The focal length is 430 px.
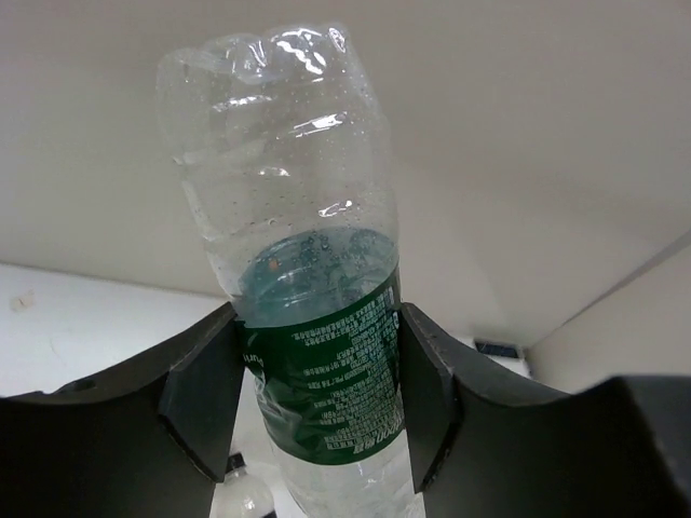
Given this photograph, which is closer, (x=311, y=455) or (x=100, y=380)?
(x=100, y=380)

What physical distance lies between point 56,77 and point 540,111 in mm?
451

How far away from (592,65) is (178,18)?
1.192 ft

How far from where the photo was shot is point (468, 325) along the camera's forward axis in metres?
0.788

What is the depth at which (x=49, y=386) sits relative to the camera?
0.476 m

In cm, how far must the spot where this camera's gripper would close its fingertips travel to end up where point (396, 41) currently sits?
29.4

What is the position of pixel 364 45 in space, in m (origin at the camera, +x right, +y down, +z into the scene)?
(0.023, -0.183, 0.354)

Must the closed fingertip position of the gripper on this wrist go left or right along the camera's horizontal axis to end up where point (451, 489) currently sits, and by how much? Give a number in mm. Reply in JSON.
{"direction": "right", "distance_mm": 26}

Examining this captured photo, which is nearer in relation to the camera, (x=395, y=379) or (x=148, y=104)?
(x=395, y=379)

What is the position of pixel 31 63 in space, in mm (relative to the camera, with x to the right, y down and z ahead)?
(-257, -168, 352)

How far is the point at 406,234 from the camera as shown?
57.3 cm

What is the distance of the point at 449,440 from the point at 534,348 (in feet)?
2.947

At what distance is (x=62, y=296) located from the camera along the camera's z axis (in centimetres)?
54.7

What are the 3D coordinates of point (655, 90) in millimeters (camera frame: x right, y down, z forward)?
(312, -169, 410)

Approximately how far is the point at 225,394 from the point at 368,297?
4.9cm

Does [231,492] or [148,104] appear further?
[231,492]

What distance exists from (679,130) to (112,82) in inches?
22.61

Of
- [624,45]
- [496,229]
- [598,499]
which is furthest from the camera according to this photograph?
[496,229]

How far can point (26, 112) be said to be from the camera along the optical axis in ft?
1.276

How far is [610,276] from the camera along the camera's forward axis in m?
0.686

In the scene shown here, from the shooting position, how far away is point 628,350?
0.700 m

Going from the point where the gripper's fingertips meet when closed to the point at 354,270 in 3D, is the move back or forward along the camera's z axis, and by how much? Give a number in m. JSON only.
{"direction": "back", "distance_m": 0.029}

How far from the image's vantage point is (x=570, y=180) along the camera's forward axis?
1.655 ft

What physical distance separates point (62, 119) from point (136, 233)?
170 mm

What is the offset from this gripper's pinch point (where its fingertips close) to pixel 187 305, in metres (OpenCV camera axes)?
(-0.211, 0.045, 0.460)

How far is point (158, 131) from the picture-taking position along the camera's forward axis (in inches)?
16.46

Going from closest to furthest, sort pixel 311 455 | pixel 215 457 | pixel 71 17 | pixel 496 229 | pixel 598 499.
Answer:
pixel 598 499, pixel 215 457, pixel 311 455, pixel 71 17, pixel 496 229
